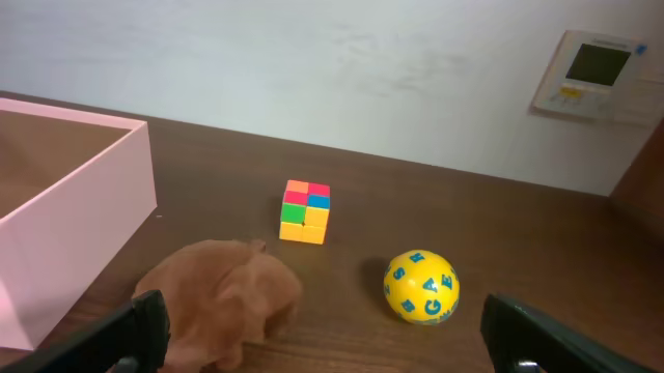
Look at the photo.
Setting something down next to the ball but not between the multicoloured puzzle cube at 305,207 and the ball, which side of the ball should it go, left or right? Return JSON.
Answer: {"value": "right"}
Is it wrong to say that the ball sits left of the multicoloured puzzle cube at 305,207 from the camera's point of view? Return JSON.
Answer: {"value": "yes"}
